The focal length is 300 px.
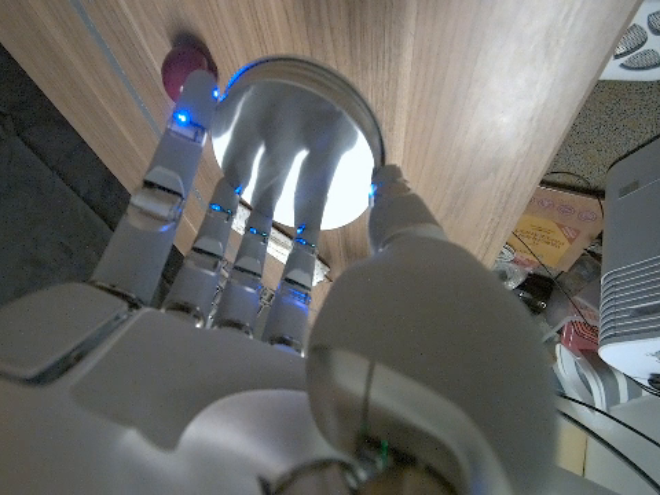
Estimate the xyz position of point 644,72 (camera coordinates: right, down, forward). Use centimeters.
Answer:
(71.5, -37.4, 82.5)

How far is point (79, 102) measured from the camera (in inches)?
18.09

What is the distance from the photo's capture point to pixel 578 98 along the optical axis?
219mm

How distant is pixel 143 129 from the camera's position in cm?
44.6

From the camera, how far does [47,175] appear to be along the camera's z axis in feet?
1.883

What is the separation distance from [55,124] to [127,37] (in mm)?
418

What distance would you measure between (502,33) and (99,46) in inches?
16.64

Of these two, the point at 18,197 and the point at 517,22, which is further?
the point at 18,197

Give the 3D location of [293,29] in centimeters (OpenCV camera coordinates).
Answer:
(-3.1, -16.2, 24.7)

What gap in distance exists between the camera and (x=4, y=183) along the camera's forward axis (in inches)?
20.47

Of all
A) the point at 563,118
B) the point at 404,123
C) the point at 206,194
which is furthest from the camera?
the point at 206,194

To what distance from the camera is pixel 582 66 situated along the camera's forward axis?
0.206 metres

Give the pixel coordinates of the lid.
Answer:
[297,142]

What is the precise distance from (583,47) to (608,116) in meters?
1.140

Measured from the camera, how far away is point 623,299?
1005 mm

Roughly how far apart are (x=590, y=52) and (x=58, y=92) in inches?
26.52

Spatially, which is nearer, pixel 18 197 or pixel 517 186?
pixel 517 186

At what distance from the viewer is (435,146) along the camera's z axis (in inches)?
11.14
